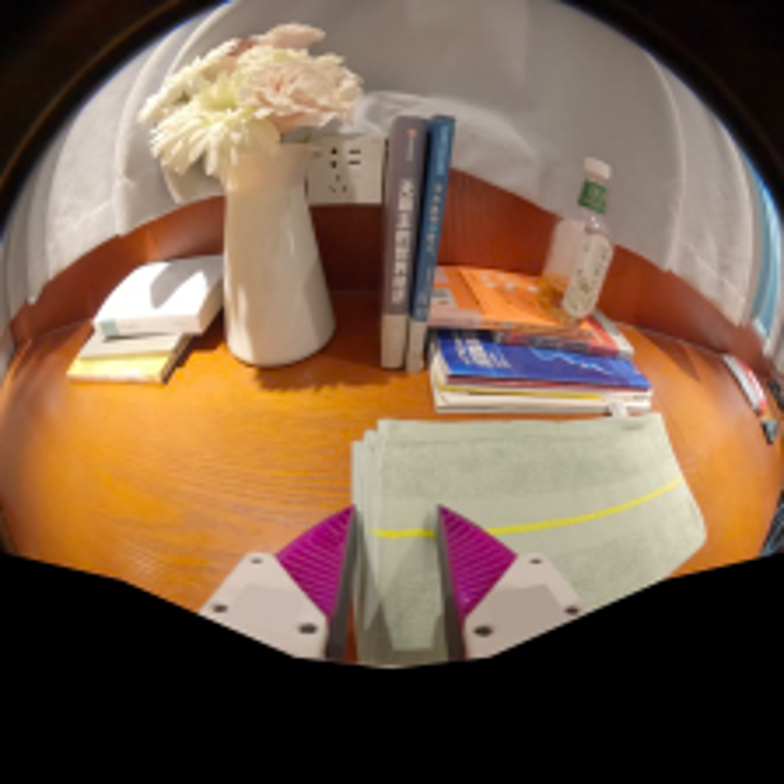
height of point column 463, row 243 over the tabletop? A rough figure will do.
Its height is 0.09 m.
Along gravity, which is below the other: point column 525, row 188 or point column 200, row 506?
It's point column 200, row 506.
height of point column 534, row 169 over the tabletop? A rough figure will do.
Its height is 0.22 m.
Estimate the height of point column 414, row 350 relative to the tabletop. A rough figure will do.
Its height is 0.03 m.
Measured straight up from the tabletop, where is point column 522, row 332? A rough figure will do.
Its height is 0.04 m.
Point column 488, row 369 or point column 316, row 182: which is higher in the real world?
It's point column 316, row 182.
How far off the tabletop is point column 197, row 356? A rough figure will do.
It's 0.00 m up.
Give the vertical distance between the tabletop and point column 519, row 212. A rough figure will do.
Its height is 0.15 m.
